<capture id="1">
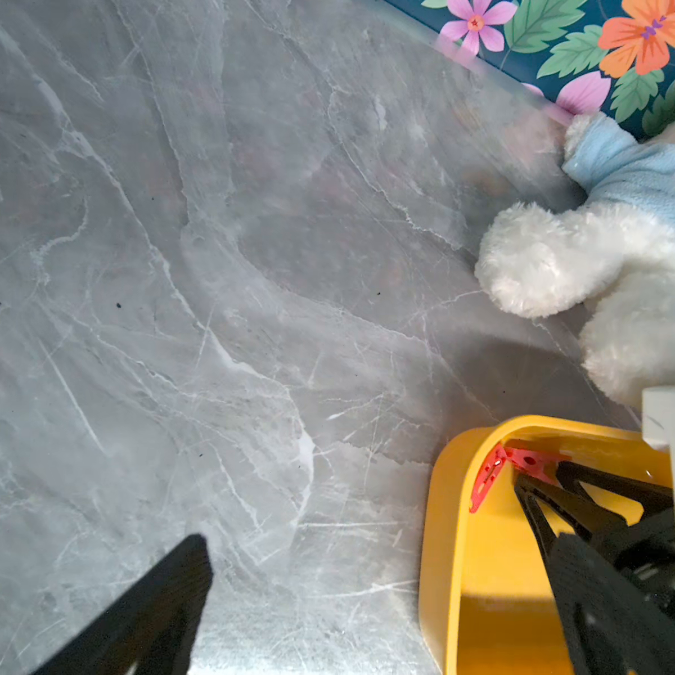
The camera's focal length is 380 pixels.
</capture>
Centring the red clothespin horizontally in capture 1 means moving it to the left.
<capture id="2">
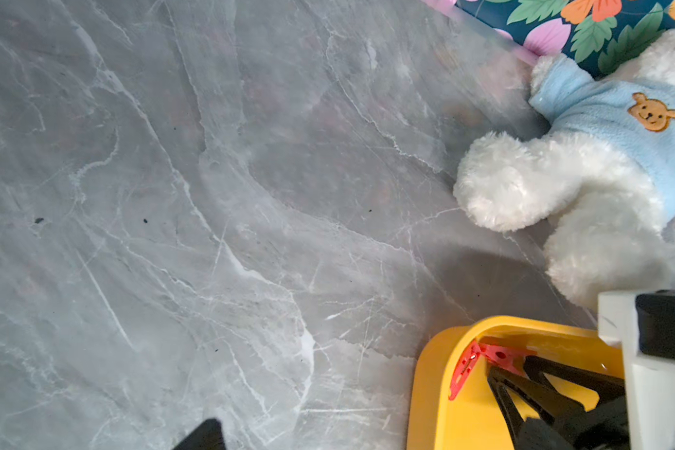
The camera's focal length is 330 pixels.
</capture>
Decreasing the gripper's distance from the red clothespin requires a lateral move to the right.
